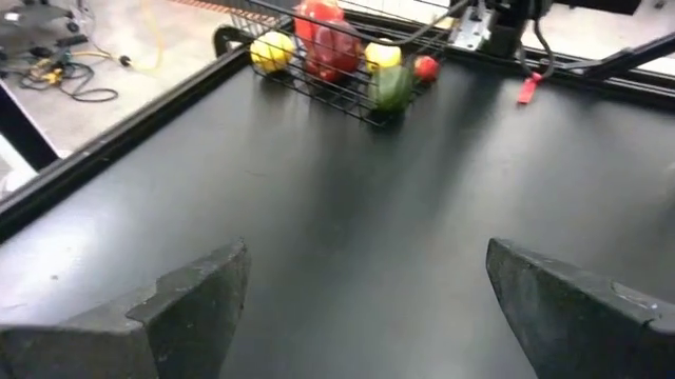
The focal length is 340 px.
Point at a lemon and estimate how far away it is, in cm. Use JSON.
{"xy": [272, 47], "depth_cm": 49.9}
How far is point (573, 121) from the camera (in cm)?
45.1
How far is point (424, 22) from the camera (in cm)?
61.7
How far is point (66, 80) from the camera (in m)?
2.16
